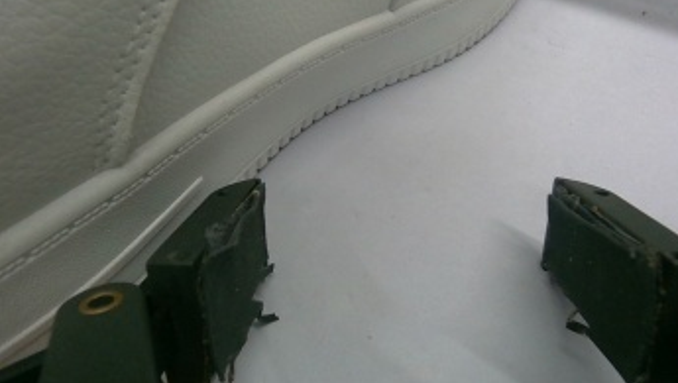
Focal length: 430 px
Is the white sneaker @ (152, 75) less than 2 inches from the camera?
no

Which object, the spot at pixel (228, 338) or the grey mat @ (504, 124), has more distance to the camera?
the grey mat @ (504, 124)

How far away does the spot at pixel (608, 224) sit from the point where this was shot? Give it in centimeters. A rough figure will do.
7 centimeters

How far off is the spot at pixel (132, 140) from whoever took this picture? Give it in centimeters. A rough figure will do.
9 centimeters

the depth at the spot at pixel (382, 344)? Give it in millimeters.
95 millimeters

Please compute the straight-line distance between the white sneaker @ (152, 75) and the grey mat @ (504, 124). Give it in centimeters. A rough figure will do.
10 centimeters

